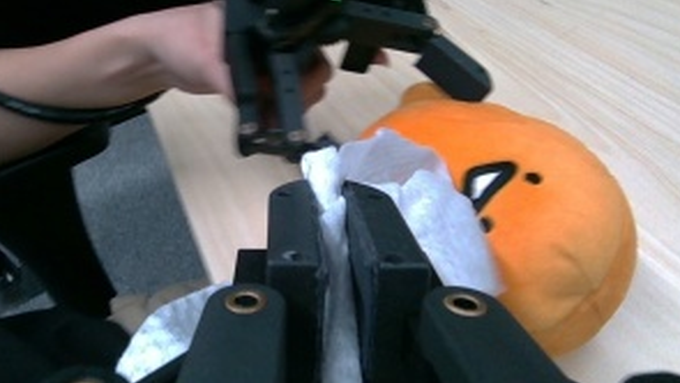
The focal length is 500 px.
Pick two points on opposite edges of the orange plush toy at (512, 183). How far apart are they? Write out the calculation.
Physical span: about 13.8 cm
Endpoints: (430, 83), (614, 308)
Span in the image = sqrt((614 - 430)^2 + (308 - 83)^2) = 291 px
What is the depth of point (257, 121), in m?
0.23
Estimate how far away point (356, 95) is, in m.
0.41
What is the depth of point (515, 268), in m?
0.17
